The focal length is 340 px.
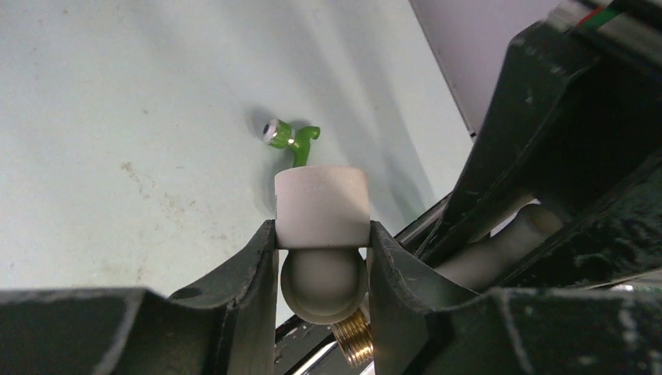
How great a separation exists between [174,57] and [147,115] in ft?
0.288

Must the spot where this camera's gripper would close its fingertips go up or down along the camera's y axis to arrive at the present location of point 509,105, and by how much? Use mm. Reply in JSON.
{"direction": "up", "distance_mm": 44}

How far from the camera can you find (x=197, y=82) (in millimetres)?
442

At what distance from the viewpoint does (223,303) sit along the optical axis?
6.1cm

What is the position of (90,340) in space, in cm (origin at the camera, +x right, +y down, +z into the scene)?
(-2.3, 1.4, 3.1)

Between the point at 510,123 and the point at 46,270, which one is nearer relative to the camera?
the point at 510,123

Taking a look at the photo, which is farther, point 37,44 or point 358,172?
point 37,44

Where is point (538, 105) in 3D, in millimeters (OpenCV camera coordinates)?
(58, -24, 95)

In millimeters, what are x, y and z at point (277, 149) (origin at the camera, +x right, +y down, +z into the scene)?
(-81, -56, 486)

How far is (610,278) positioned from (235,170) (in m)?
0.417

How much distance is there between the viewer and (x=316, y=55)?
547mm

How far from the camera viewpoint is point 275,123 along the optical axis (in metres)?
0.453

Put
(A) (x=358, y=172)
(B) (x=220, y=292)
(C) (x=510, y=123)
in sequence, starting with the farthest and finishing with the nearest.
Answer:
(A) (x=358, y=172) > (C) (x=510, y=123) > (B) (x=220, y=292)

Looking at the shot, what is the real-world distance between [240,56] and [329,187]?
16.76 inches

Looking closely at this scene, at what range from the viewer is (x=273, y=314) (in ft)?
0.346

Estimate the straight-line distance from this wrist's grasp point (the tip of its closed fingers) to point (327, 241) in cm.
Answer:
3.3

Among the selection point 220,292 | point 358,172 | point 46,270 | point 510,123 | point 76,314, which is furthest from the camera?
point 46,270

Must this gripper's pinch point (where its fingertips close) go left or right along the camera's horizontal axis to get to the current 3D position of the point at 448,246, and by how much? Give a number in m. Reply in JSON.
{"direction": "right", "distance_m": 0.052}

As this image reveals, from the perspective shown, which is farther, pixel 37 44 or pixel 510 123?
pixel 37 44

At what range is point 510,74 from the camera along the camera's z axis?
0.325ft

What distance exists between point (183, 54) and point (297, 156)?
20.1 centimetres

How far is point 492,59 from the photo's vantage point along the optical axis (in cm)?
69.8

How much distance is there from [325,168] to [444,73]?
704 mm

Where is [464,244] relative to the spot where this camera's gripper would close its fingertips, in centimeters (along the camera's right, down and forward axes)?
(6.1, 0.8, 0.1)

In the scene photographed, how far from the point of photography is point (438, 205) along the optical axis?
64.1 centimetres

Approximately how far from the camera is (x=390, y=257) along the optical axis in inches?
3.97
